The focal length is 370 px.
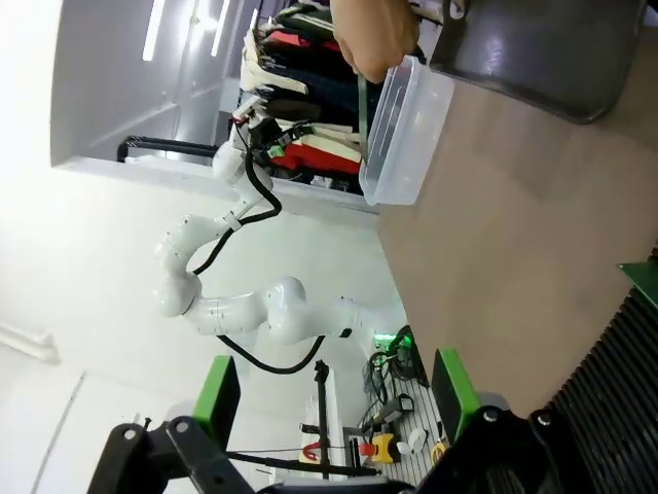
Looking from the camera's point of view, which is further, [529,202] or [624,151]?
[529,202]

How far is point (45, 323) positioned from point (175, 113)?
2.77 meters

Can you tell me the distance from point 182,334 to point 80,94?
183.1cm

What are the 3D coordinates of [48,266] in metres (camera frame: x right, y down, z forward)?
(-2.065, 0.069, 2.157)

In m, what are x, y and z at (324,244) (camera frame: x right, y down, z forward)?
(-0.040, -0.070, 2.119)

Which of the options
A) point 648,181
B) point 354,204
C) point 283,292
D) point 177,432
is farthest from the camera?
point 354,204

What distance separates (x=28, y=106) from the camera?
152.3cm

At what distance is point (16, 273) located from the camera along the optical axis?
2.17m

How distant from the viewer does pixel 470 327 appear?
20.08 inches

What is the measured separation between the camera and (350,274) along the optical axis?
2220 mm

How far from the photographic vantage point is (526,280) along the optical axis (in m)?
0.41

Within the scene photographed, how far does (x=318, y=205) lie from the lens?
219.5 cm

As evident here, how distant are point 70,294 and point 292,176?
74.71 inches

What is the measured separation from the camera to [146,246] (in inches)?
83.95

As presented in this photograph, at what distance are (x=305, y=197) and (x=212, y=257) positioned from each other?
1254 millimetres

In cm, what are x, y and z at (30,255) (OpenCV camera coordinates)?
(-222.5, -0.7, 209.9)

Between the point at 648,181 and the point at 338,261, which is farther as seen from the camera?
the point at 338,261

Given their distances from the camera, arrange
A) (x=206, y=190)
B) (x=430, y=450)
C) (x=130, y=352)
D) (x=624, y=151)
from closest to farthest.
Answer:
(x=624, y=151) < (x=430, y=450) < (x=206, y=190) < (x=130, y=352)

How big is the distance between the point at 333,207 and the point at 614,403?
2.06 m

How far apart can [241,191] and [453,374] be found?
3.041 feet

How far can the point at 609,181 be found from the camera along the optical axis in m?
0.29

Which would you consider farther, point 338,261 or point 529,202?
point 338,261

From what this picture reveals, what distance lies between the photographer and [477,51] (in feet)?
1.46
